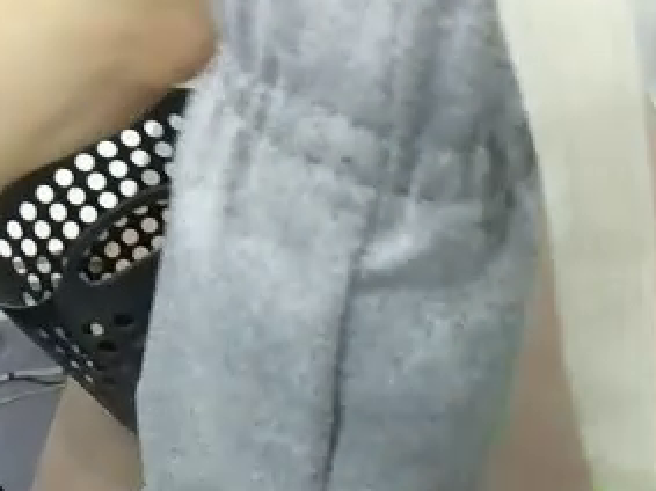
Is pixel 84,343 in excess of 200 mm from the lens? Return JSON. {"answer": true}
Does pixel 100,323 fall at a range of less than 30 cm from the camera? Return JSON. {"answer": false}
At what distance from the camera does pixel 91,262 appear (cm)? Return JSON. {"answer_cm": 68.4}
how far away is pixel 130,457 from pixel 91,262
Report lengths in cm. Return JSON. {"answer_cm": 16.7}
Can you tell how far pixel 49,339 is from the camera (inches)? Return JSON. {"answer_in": 21.2}
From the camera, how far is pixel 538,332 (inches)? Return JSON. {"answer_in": 24.7}
